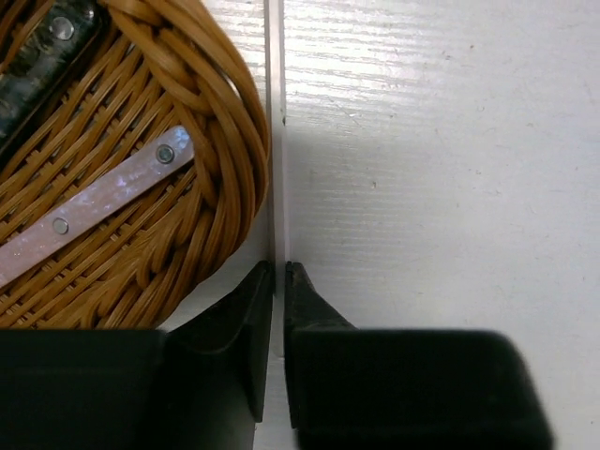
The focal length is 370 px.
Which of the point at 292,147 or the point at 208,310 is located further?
the point at 292,147

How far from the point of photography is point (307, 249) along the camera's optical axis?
14.8 centimetres

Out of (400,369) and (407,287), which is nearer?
(400,369)

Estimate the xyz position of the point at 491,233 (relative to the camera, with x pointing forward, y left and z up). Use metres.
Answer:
(0.148, -0.080, -0.002)

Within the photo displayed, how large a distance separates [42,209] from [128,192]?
0.116 ft

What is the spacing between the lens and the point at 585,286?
0.155 metres

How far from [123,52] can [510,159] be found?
144 millimetres

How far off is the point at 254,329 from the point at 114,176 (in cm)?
7.9

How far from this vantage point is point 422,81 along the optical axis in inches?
5.20

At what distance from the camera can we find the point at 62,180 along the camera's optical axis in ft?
0.423

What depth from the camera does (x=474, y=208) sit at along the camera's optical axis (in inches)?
5.71

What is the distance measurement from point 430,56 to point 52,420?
0.144 m

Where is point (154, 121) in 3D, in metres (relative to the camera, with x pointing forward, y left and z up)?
(0.124, 0.047, 0.036)

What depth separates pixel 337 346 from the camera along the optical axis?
3.4cm

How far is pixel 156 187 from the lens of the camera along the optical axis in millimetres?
129

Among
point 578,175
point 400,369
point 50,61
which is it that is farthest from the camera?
point 578,175

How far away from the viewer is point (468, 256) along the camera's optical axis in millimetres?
150

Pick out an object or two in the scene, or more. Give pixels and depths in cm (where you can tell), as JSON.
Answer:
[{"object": "wicker tray", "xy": [234, 141]}, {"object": "pinkish-handled utensil", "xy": [94, 205], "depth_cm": 12.6}, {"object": "silver-white chopstick", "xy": [276, 141], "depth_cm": 13.7}, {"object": "worktop", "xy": [450, 187], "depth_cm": 14.3}]
